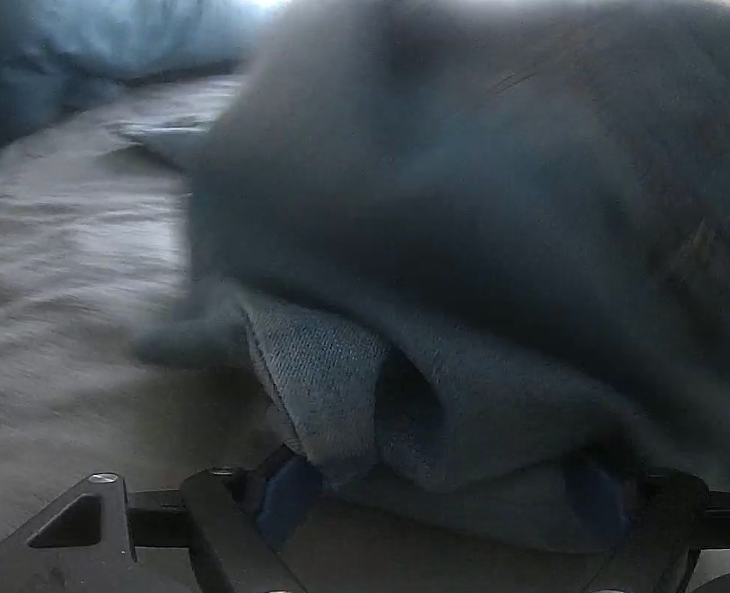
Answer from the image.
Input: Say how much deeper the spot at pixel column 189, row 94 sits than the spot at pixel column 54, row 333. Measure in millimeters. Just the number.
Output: 529
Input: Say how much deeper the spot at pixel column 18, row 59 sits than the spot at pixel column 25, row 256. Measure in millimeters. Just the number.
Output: 163
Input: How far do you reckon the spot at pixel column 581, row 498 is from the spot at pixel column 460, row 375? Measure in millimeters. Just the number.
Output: 40
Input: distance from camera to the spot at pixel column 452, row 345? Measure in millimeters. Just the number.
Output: 108
